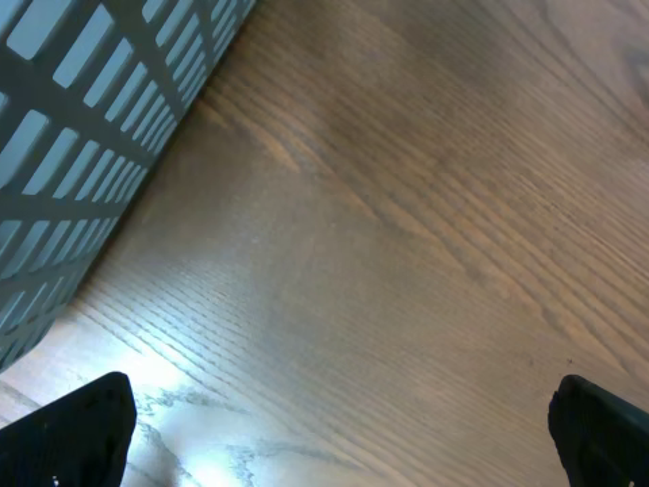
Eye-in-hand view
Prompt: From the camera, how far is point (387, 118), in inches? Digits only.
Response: 14.2

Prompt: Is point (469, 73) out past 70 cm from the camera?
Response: No

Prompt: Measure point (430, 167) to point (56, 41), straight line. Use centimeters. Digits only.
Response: 29.3

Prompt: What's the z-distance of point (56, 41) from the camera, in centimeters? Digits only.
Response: 11.9

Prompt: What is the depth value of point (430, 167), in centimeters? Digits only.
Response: 36.4

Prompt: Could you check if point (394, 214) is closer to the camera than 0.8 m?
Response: Yes

